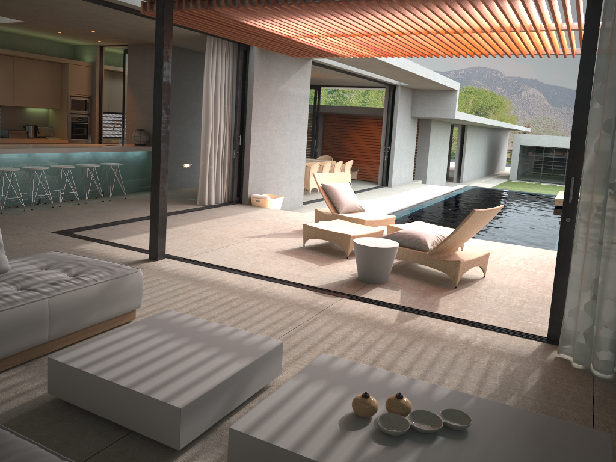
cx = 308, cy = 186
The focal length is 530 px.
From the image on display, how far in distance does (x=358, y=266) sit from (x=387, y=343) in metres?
1.62

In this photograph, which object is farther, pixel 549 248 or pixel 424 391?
pixel 549 248

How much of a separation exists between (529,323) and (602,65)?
2.19m

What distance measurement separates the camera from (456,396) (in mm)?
2619

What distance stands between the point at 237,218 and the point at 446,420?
251 inches

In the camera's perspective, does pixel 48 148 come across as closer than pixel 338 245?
No

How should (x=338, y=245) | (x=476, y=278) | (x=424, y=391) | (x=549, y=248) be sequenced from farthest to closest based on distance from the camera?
(x=549, y=248) → (x=338, y=245) → (x=476, y=278) → (x=424, y=391)

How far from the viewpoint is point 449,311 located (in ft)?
15.3

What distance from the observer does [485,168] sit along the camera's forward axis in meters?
32.9

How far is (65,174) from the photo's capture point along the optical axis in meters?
9.04

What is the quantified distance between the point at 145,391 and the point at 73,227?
200 inches

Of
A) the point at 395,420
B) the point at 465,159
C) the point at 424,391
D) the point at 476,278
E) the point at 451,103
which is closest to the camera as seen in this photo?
the point at 395,420

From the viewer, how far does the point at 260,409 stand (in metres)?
2.39

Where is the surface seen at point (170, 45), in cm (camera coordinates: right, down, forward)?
(-141, -145, 546)

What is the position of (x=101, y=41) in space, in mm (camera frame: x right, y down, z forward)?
(-4212, -2955, 10867)

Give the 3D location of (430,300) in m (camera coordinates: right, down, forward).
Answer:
(1.14, 1.06, 4.95)

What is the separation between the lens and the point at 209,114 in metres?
9.22

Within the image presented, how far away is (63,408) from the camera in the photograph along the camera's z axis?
9.02 ft

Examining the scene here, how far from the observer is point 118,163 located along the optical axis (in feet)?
33.0

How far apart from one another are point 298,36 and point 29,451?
6563 millimetres

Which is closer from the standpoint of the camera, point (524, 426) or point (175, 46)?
point (524, 426)

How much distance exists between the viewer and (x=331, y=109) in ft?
64.2

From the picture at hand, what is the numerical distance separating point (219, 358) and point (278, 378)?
0.50 m
